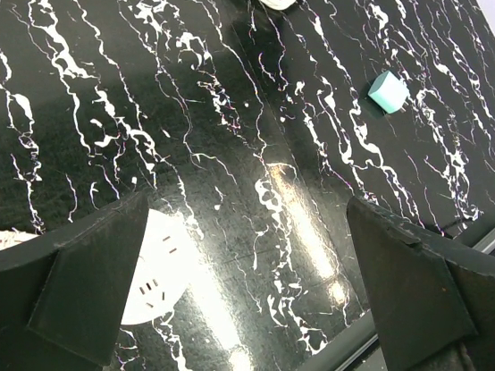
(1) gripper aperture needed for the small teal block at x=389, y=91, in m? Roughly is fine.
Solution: 0.05
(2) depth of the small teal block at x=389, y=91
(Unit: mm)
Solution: 474
